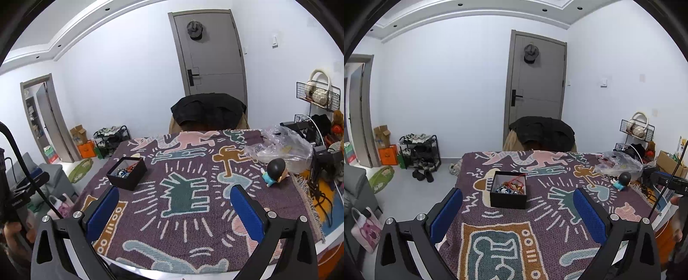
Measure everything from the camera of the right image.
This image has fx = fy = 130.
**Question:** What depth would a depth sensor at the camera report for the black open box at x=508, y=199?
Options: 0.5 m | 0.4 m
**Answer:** 0.4 m

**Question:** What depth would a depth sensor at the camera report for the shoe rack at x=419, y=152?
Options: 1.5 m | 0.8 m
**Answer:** 1.5 m

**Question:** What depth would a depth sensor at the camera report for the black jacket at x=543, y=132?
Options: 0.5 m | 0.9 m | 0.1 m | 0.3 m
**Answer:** 0.9 m

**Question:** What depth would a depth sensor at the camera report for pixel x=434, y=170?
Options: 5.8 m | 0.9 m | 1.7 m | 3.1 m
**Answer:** 1.7 m

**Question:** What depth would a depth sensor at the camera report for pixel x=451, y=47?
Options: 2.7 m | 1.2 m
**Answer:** 1.2 m

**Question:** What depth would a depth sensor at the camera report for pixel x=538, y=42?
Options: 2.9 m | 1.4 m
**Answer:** 1.4 m

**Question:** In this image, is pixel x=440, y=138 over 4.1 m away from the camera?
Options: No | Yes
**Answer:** No

